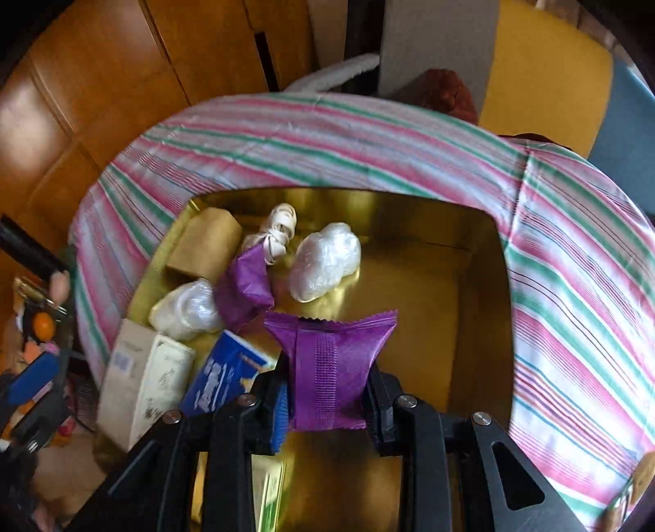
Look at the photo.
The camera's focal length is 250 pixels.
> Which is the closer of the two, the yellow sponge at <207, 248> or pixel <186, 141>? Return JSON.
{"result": "yellow sponge at <207, 248>"}
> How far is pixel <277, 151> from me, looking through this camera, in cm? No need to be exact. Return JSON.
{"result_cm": 31}
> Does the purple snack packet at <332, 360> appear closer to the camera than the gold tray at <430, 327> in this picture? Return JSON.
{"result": true}
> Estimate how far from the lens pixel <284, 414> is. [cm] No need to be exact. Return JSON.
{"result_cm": 8}
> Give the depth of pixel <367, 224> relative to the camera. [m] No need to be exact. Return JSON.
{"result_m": 0.21}
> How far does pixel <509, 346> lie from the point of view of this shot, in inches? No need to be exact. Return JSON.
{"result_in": 4}
